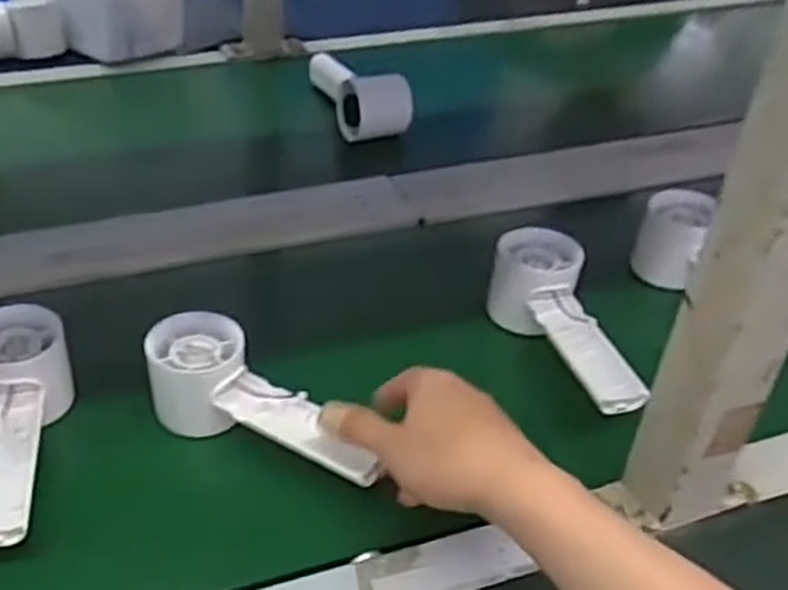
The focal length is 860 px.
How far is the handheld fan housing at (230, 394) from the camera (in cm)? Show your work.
Endpoints: (186, 311), (370, 487)
True size ≈ 15.0 cm
Apparent size = √((370 − 186)² + (487 − 311)²) = 255 px
Depth = focal length × true size / apparent size = 860 × 15.0 / 255 = 50.6 cm
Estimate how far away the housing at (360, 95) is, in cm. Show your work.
Endpoints: (312, 84), (409, 84)
True size ≈ 9.8 cm
Apparent size = 409 − 312 = 97 px
Depth = focal length × true size / apparent size = 860 × 9.8 / 97 = 86.9 cm
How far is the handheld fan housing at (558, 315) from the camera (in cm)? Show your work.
Endpoints: (518, 228), (605, 415)
True size ≈ 13.8 cm
Apparent size = √((605 − 518)² + (415 − 228)²) = 206 px
Depth = focal length × true size / apparent size = 860 × 13.8 / 206 = 57.6 cm
